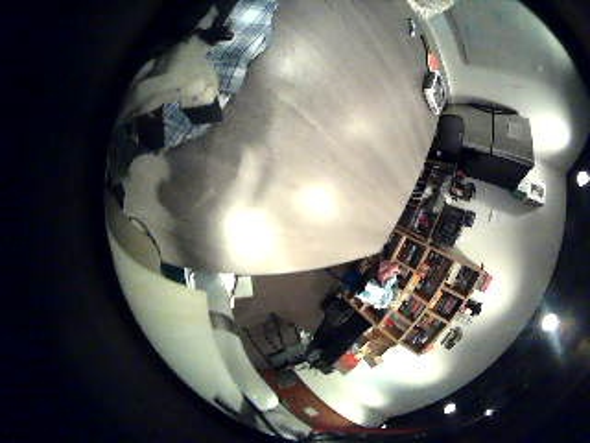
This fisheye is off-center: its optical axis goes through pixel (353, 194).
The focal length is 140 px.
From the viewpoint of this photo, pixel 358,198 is three hundred sixty-three millimetres away.
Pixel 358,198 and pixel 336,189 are eighty-one millimetres apart.
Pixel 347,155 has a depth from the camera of two hundred ninety-six millimetres.
